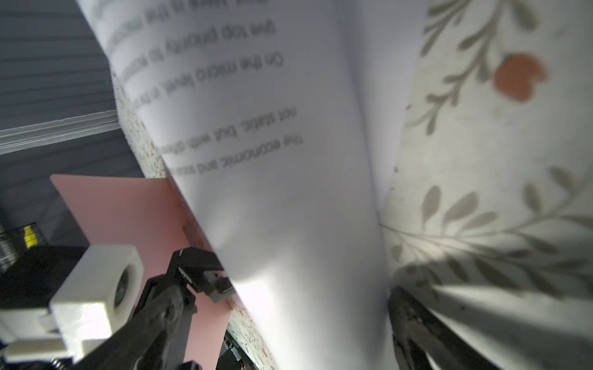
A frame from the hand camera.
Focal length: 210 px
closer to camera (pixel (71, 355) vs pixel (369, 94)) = pixel (369, 94)
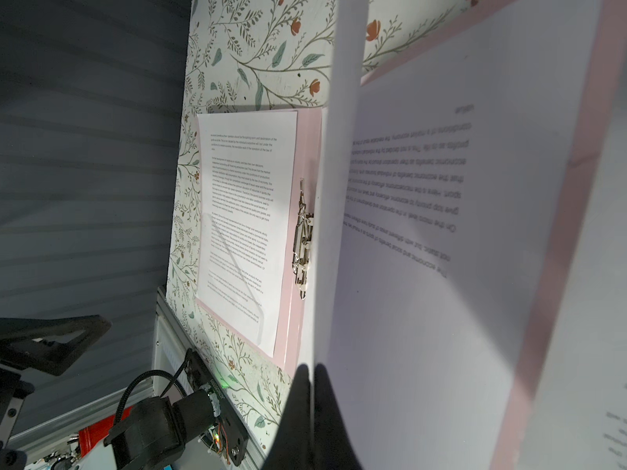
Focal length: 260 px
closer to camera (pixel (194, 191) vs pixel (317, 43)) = pixel (317, 43)
